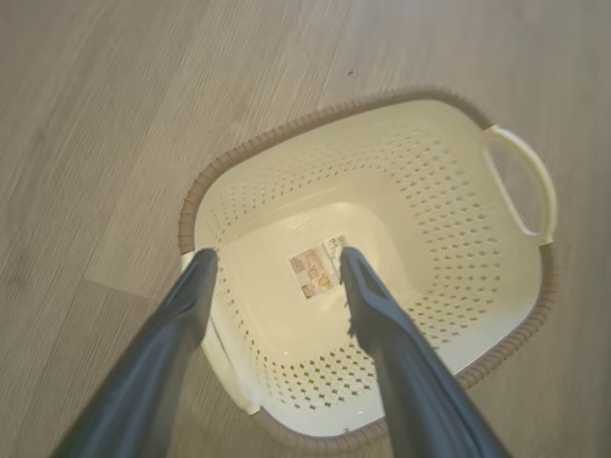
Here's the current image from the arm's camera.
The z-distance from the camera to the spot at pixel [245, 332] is 34 cm.
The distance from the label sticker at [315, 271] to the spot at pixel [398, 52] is 37 cm.
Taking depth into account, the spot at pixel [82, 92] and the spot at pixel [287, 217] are 31 cm apart.
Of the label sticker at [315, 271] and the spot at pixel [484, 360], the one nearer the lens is the spot at pixel [484, 360].
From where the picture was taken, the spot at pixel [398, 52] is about 49 cm away.
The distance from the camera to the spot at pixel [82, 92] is 37 cm.
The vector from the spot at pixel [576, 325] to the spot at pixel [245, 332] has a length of 50 cm.
